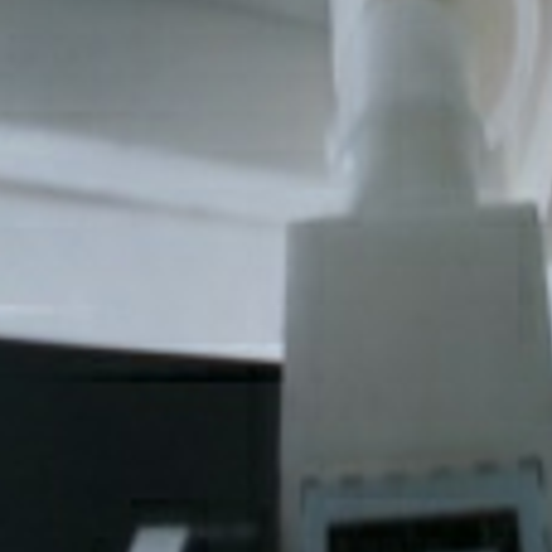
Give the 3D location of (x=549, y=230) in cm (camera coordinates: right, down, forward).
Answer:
(5.1, -0.5, 13.9)

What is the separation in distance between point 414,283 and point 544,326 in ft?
0.044

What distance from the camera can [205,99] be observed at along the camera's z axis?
132 mm

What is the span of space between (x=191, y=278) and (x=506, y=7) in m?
0.060

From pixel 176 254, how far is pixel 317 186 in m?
0.026

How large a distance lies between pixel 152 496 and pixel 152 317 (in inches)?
3.19

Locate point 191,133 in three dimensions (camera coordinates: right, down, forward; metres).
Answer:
(-0.014, -0.013, 0.129)

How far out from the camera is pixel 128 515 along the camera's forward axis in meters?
0.221

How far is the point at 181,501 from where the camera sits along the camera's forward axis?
218 mm

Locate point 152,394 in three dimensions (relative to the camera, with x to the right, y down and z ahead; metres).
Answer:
(-0.030, 0.016, 0.198)

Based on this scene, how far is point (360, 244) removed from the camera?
0.265ft

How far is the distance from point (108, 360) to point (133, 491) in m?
0.031

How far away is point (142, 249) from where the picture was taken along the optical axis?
0.135 metres

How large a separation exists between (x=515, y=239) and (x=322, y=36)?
2.79 inches

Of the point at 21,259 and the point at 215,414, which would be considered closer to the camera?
the point at 21,259

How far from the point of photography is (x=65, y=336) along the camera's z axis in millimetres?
143

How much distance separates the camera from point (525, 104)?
12.9cm

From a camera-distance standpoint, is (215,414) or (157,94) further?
(215,414)

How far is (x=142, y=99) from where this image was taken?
5.12 inches

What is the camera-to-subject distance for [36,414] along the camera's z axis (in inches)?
7.94

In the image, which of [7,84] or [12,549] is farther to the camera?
[12,549]
